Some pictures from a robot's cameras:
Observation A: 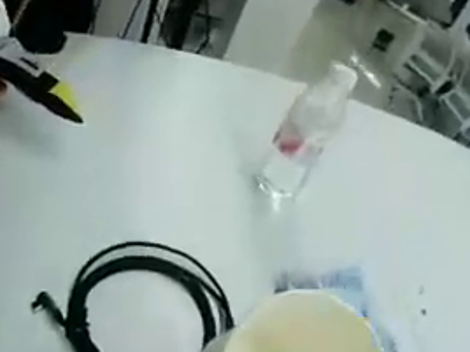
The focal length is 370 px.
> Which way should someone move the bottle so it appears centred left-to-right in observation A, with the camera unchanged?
left
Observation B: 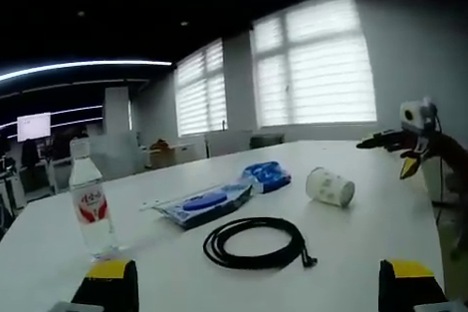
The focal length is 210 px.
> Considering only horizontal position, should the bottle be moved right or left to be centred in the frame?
right
